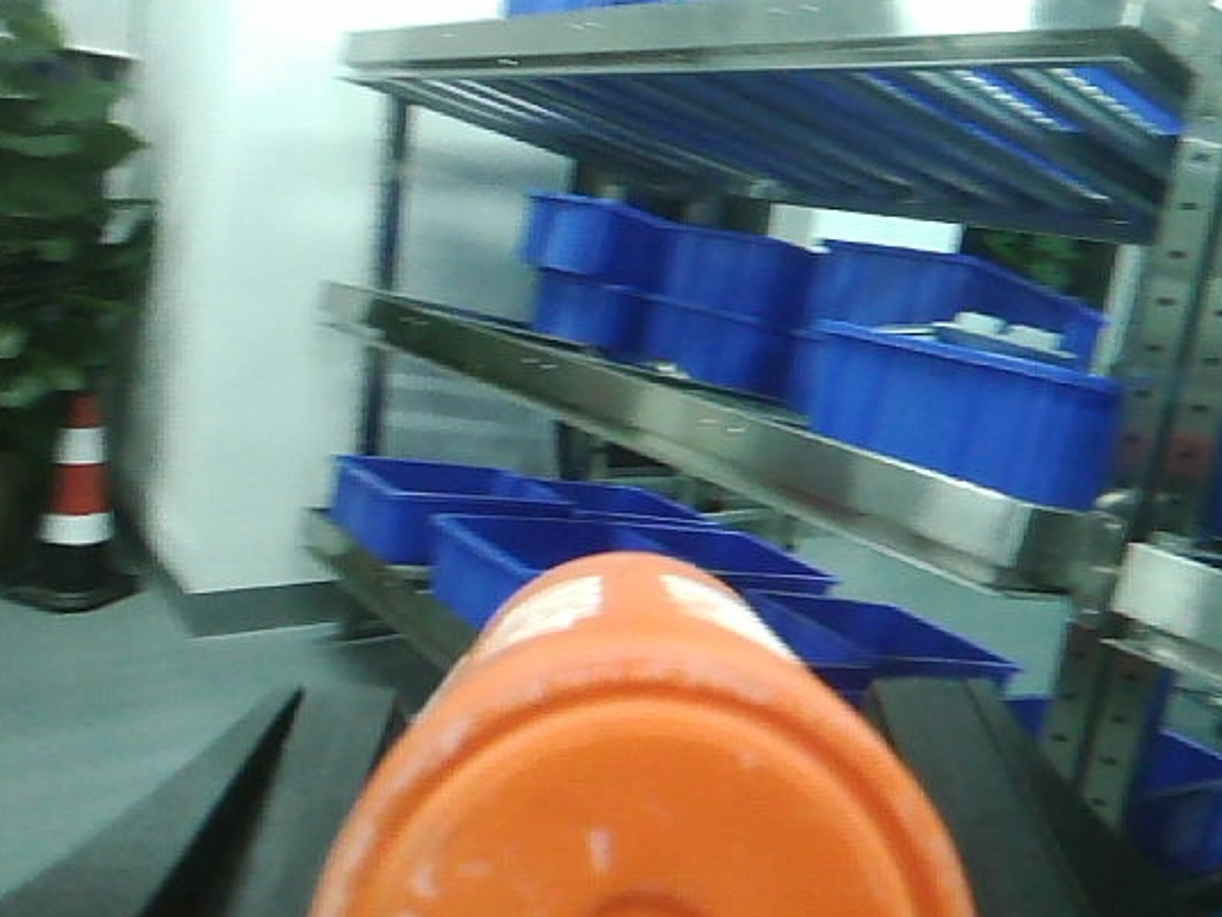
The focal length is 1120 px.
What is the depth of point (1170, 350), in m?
1.10
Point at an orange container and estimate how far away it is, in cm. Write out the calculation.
Pixel: (641, 874)
Edges: (363, 792), (924, 792)
Apparent size = 924 - 363 = 561 px
Actual size ≈ 4.0 cm
Distance = focal length · actual size / apparent size = 1120 · 4.0 / 561 = 8.0 cm
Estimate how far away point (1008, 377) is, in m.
1.22
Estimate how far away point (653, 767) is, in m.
0.08
